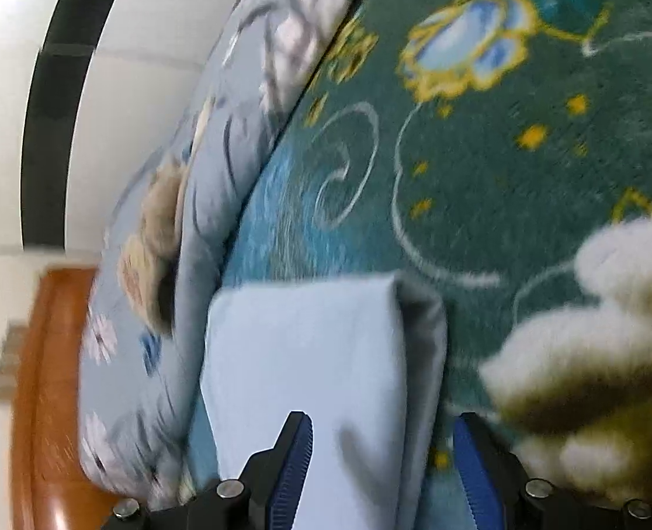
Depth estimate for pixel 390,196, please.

16.5 centimetres.

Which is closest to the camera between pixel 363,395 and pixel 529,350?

Pixel 529,350.

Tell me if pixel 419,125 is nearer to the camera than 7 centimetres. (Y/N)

N.

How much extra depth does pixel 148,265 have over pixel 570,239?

37.1 centimetres.

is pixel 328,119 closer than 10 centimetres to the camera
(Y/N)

N.

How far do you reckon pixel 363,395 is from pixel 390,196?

9.1 centimetres.

